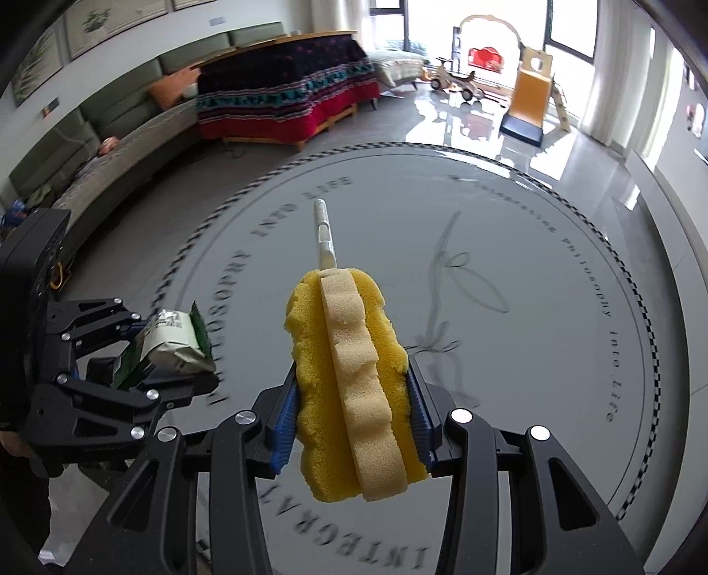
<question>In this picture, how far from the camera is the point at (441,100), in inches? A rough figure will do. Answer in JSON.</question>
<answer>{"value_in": 76}</answer>
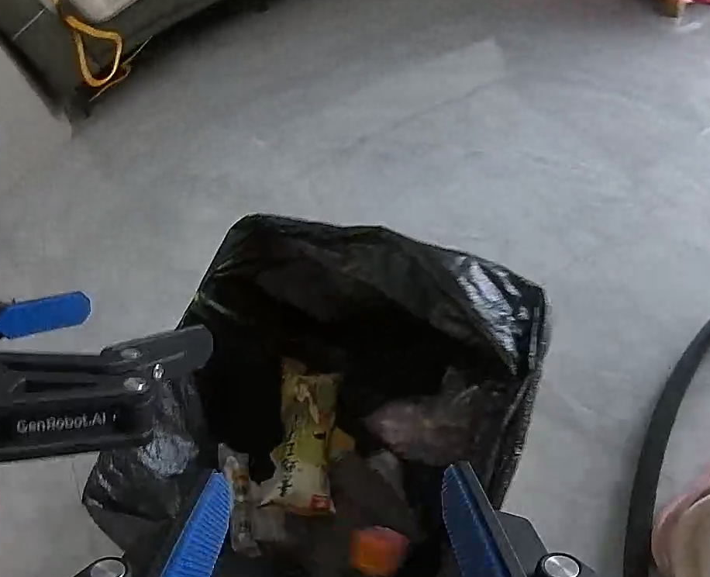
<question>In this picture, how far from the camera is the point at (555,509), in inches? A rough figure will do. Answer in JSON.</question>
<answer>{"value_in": 18}</answer>
